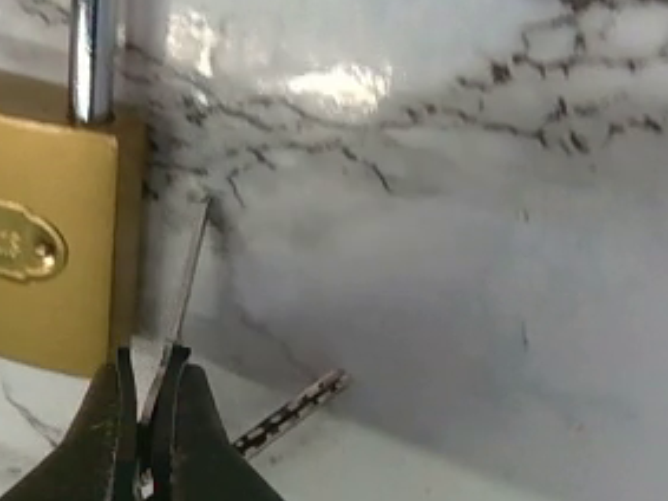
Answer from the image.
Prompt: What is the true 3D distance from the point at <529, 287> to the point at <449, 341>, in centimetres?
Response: approx 1.5 centimetres

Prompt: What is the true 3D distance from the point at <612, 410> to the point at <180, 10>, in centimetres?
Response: approx 8.5 centimetres

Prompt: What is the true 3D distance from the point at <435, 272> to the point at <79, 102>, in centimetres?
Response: approx 5.8 centimetres

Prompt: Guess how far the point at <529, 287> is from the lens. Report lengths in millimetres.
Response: 135 millimetres from the camera.

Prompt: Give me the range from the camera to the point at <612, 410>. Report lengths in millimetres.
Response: About 139 millimetres.

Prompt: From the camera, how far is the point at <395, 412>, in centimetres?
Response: Around 15.1 centimetres.

